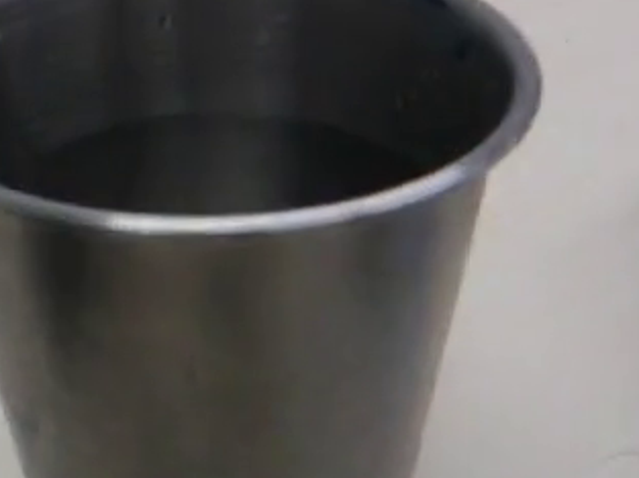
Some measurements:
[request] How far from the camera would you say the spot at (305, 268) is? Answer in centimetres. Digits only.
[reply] 11.2
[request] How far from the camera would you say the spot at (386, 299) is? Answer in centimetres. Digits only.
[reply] 12.3
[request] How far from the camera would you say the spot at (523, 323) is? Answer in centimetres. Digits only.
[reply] 28.1
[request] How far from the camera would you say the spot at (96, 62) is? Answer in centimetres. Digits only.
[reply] 17.2
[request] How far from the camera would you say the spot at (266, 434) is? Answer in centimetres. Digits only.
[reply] 12.9
